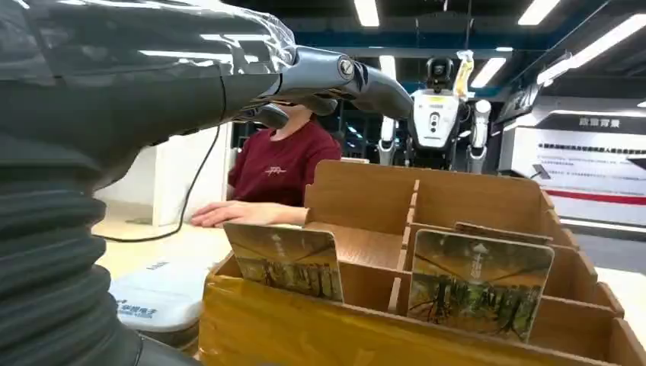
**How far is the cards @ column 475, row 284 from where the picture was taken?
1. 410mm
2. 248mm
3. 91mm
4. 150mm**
4.

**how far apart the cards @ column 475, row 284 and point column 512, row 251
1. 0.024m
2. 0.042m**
1.

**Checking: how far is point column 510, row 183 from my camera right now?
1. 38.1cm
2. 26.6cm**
2.

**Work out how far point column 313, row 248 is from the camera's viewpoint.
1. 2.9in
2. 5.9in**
2.

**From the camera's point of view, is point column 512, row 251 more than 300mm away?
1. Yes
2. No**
2.

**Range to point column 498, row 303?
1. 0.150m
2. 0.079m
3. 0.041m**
1.

